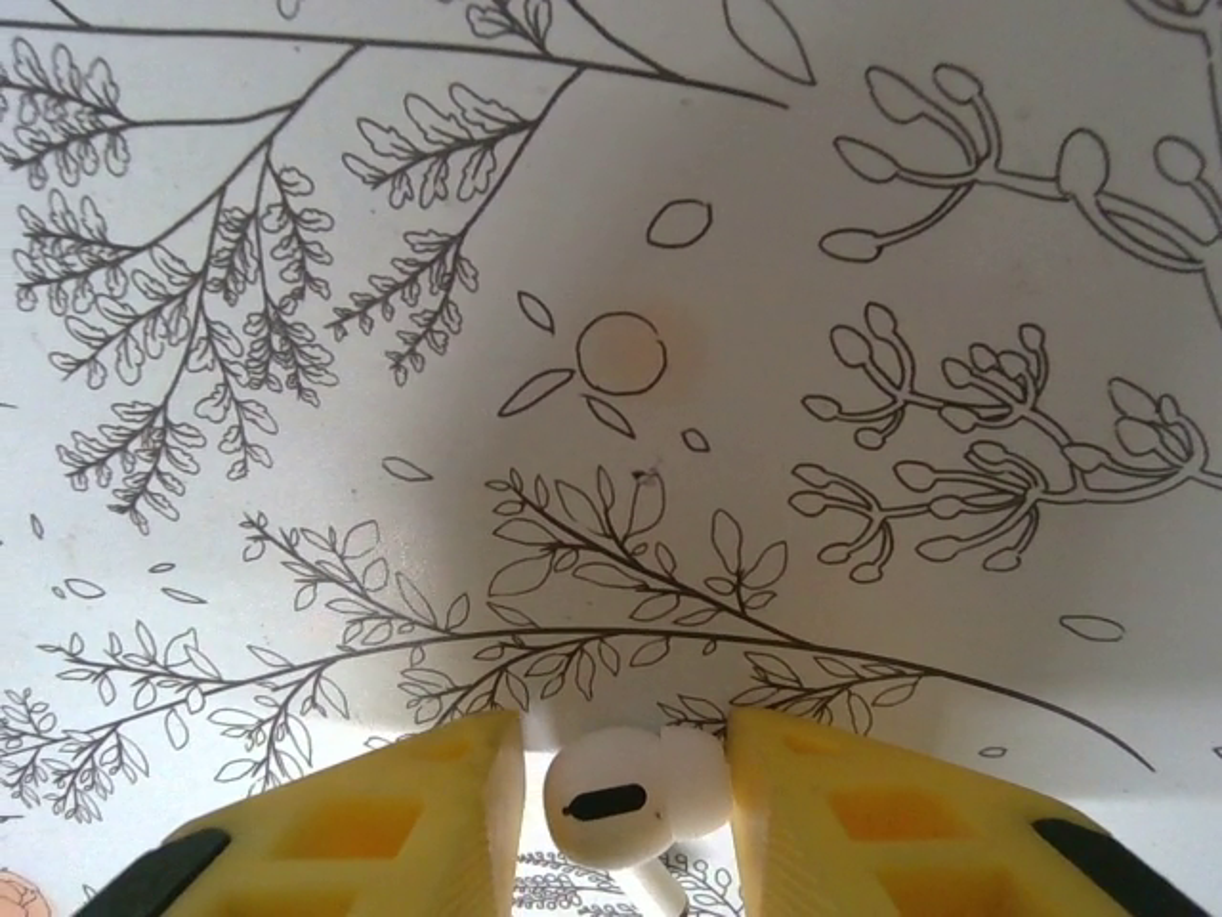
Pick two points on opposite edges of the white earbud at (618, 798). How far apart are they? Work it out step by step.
Actual size ≈ 2.0 cm
Opposite edges: (549, 768), (700, 835)
Apparent size = √((700 - 549)² + (835 - 768)²) = 165 px
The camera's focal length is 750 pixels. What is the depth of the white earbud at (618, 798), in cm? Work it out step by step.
Depth = focal length · actual size / apparent size = 750 · 2.0 / 165 = 9.1 cm
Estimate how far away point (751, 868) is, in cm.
8.2
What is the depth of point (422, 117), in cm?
6.9
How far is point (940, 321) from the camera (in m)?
0.07
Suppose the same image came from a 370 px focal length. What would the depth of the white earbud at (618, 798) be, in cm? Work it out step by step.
Depth = focal length · actual size / apparent size = 370 · 2.0 / 165 = 4.5 cm
